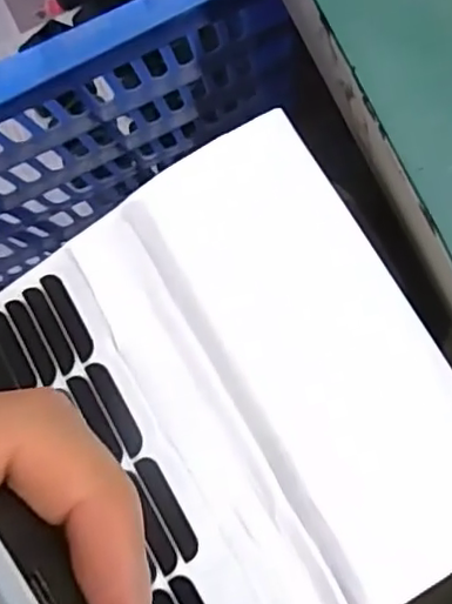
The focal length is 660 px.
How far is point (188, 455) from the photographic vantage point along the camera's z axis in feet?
0.84

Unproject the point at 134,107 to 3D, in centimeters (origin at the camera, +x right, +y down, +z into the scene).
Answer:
(-5.9, -12.7, 42.3)

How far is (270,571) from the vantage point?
24.8 centimetres

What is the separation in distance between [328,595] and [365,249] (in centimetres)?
11.5

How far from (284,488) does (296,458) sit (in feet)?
0.04

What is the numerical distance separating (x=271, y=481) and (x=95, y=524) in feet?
0.37

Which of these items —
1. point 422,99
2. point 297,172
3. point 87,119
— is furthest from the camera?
point 87,119

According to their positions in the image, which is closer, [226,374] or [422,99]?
[422,99]

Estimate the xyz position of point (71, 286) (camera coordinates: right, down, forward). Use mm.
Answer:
(-58, -8, 265)

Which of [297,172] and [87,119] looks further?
[87,119]

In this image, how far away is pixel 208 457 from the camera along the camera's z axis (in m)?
0.25

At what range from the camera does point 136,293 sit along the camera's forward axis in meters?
0.26

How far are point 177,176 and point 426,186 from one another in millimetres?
93

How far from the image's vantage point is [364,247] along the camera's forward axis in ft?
0.78

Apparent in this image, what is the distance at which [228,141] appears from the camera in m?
0.25

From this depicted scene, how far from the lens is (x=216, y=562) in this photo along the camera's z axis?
25.4 centimetres

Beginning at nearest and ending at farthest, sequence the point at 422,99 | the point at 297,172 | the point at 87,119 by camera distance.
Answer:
the point at 422,99 < the point at 297,172 < the point at 87,119

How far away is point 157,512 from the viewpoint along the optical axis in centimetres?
25.8

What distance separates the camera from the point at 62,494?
13.8 centimetres

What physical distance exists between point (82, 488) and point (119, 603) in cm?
2.3

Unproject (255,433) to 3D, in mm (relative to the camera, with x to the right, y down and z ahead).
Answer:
(12, 44, 245)

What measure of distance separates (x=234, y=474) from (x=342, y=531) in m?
0.04

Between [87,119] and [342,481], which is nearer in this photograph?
[342,481]
